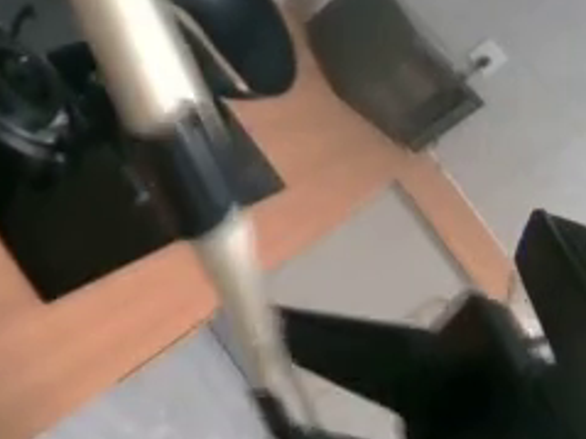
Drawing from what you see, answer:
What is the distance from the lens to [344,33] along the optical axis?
1919 millimetres

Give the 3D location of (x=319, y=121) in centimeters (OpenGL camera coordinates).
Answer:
(4.7, 19.8, -169.1)

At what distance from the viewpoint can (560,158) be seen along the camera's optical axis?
2.18 metres

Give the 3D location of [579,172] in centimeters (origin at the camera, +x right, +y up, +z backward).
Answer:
(71.0, 11.2, -217.0)

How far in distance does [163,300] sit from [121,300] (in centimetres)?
7.0

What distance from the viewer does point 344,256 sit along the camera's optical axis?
2.05 m

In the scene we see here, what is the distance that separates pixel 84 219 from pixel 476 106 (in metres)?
1.45

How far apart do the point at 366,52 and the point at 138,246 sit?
1186mm

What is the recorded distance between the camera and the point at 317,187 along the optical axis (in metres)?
1.46

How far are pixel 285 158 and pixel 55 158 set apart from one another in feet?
1.98

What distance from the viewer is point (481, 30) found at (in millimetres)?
2179

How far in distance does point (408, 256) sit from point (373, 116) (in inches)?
13.86

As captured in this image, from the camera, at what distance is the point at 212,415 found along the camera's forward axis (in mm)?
2196

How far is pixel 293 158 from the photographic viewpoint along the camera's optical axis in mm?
1425

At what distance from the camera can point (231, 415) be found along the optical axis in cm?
227.2

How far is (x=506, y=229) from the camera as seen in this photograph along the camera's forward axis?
2216 mm

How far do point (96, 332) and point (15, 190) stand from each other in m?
0.16

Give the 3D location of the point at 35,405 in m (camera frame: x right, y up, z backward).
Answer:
(-0.208, -0.150, -0.617)
